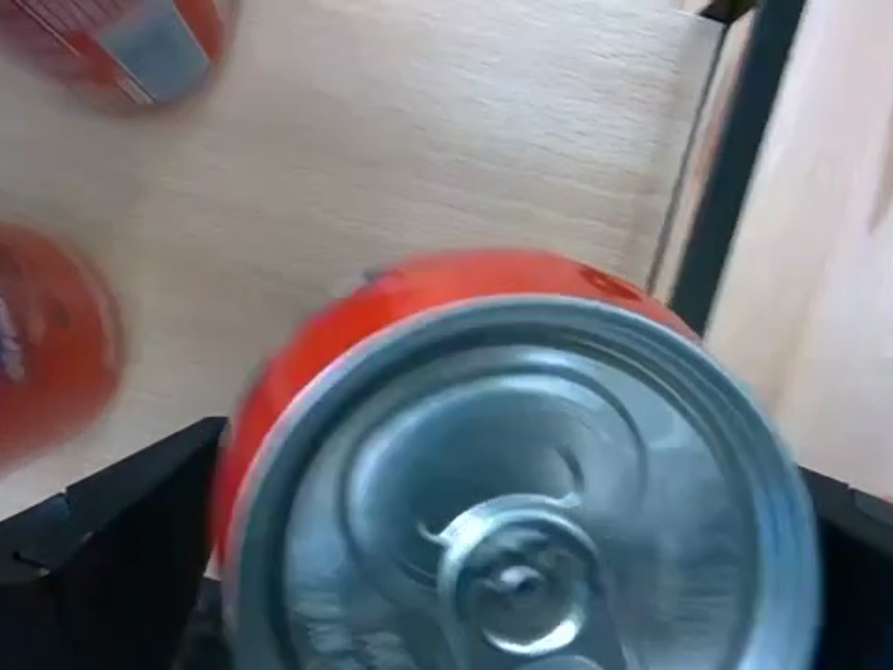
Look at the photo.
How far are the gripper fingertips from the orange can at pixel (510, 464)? ~41 mm
